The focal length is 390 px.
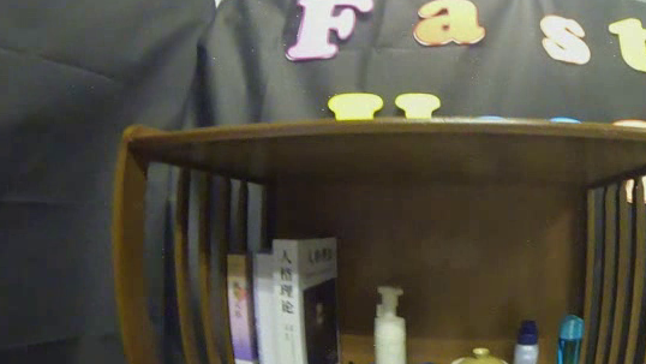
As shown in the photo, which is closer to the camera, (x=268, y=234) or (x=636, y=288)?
(x=636, y=288)

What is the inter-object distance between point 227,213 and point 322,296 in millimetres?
192

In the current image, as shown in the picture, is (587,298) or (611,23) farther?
(611,23)

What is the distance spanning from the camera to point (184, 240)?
44.4 centimetres

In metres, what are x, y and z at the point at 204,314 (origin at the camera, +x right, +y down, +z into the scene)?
(-0.165, 0.187, 0.475)

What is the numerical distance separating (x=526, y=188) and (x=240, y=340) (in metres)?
0.509

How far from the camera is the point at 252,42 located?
1.253 metres

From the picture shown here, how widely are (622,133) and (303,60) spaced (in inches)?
43.73

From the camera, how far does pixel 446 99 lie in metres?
1.066

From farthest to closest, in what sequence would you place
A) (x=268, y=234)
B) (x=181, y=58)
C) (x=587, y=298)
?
1. (x=181, y=58)
2. (x=268, y=234)
3. (x=587, y=298)

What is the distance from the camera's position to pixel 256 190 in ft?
2.134

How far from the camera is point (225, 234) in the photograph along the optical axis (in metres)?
0.537

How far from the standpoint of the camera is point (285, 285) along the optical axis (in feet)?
1.562

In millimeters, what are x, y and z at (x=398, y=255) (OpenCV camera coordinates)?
(118, 134, 612)

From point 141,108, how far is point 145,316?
2.834 feet

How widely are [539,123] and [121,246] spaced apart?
38.8cm

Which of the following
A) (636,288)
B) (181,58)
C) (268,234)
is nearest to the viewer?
(636,288)

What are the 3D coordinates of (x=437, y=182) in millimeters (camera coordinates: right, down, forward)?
(177, -1, 592)

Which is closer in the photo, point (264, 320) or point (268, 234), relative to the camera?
point (264, 320)

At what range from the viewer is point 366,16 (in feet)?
3.999

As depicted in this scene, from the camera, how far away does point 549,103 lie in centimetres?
97.4

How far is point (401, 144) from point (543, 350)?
0.478 metres

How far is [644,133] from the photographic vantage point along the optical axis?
0.227 meters
